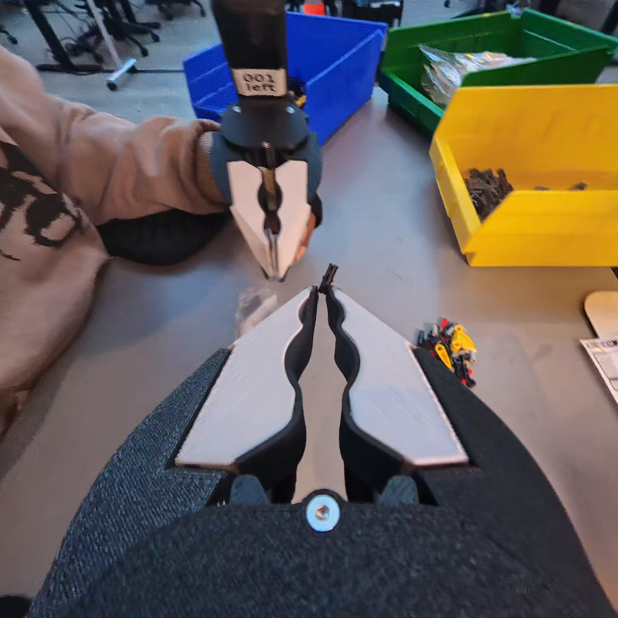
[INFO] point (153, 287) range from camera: 0.35 m
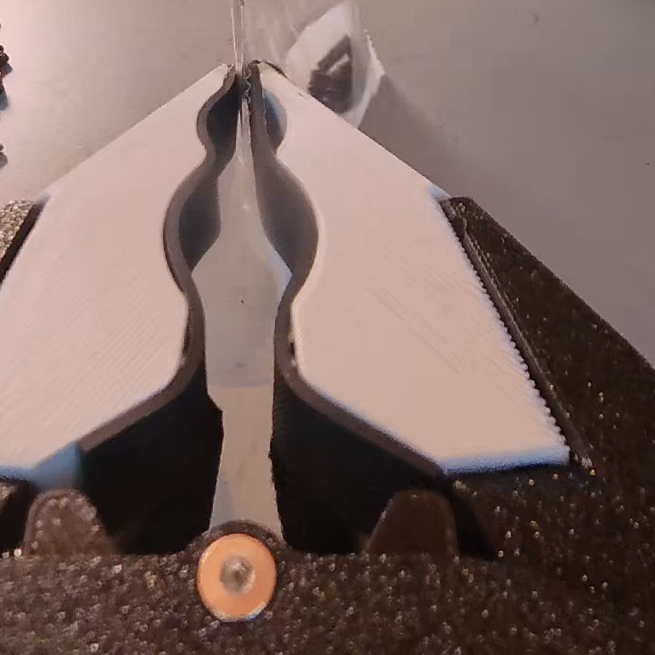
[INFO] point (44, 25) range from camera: 0.24 m
